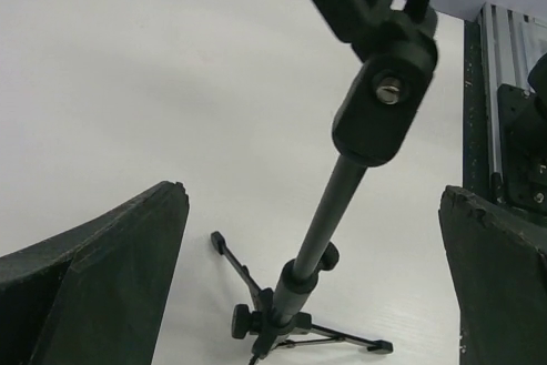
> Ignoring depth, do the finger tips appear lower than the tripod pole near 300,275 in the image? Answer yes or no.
no
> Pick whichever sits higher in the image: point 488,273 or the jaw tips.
the jaw tips
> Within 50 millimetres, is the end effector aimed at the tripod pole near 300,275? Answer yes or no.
no
